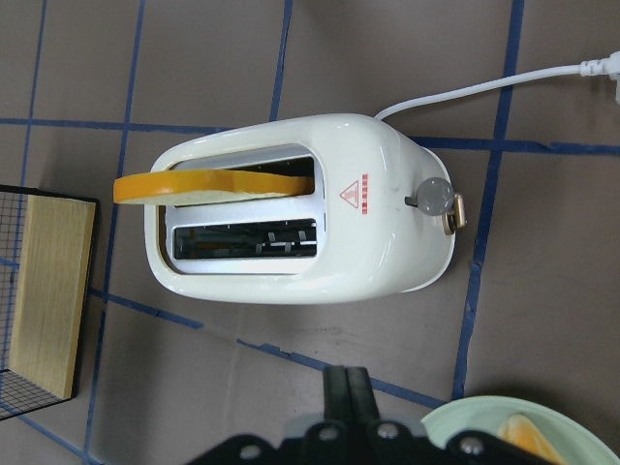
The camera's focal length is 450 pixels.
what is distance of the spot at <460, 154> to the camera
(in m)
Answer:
0.41 m from the camera.
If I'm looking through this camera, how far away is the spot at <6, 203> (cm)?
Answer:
Roughly 76 cm from the viewpoint.
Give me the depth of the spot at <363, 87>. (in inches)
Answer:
It's about 18 in away.
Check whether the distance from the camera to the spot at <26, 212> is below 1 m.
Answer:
yes
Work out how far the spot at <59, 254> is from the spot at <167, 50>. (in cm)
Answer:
Somewhere around 33 cm.
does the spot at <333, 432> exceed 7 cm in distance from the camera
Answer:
yes
